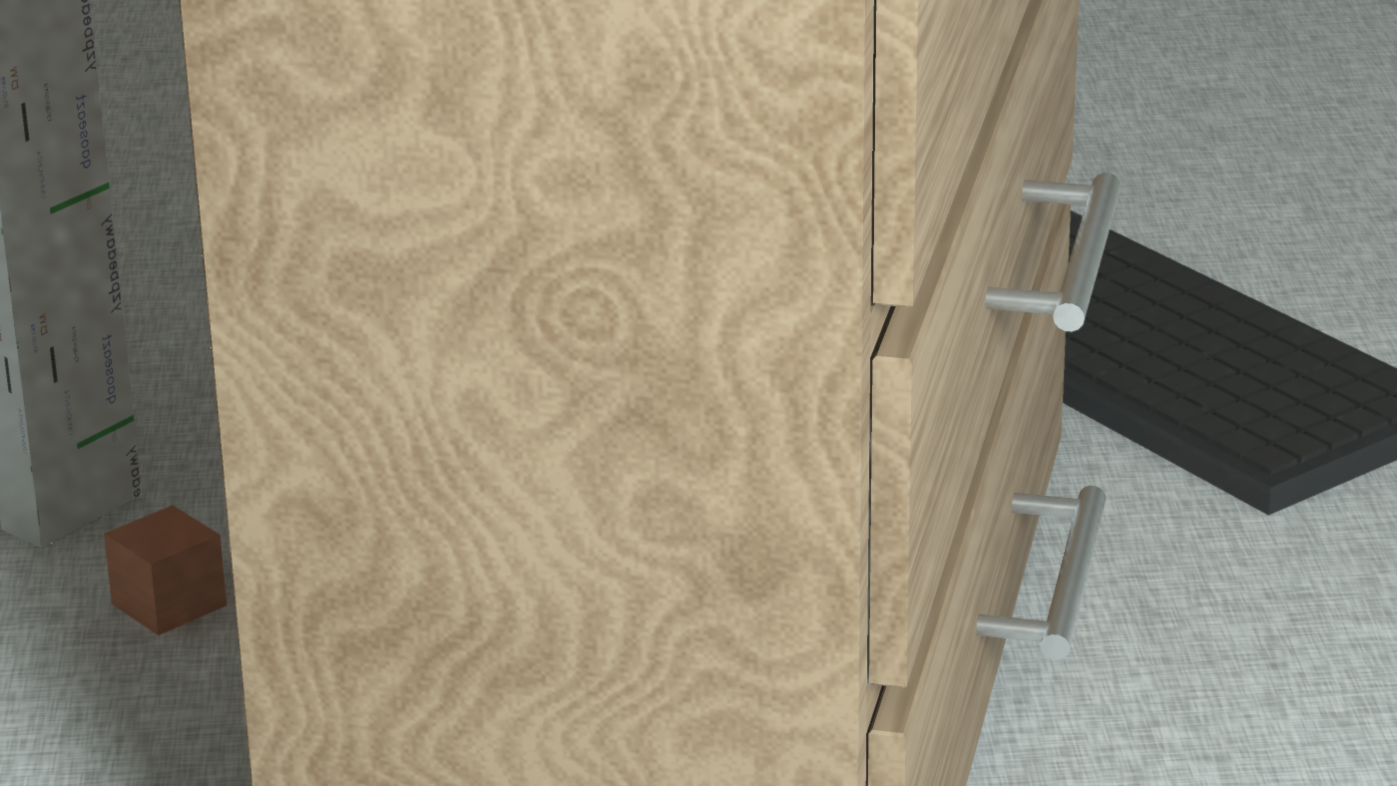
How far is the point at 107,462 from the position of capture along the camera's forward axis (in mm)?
1467

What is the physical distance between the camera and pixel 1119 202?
1.752 metres

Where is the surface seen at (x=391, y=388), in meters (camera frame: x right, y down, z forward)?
(-0.094, -0.001, 1.032)

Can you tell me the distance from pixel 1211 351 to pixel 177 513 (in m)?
0.488

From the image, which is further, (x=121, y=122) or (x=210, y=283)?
(x=121, y=122)

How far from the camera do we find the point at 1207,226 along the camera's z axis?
1.724 meters

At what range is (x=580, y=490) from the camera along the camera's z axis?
103.4 centimetres

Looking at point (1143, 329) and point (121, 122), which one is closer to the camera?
point (1143, 329)

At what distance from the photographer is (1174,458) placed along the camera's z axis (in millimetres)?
1498

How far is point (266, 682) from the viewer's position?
3.591 ft

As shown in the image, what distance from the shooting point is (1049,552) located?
4.712 ft

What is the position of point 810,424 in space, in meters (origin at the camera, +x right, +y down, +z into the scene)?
(0.034, 0.009, 1.005)

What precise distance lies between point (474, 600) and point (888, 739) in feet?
0.460

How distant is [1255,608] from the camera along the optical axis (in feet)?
4.569

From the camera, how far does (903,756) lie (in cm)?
107.8

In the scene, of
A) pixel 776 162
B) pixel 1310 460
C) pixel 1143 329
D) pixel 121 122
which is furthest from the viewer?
pixel 121 122

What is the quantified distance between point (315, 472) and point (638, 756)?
5.43 inches

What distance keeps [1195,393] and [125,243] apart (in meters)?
0.562

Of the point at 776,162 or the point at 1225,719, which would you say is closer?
the point at 776,162

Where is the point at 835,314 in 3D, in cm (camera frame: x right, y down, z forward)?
(4.0, -2.3, 98.6)

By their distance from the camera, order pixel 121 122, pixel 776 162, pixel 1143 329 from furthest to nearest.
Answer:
pixel 121 122 → pixel 1143 329 → pixel 776 162

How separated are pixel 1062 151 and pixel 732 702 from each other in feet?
1.338

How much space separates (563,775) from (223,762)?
0.854ft
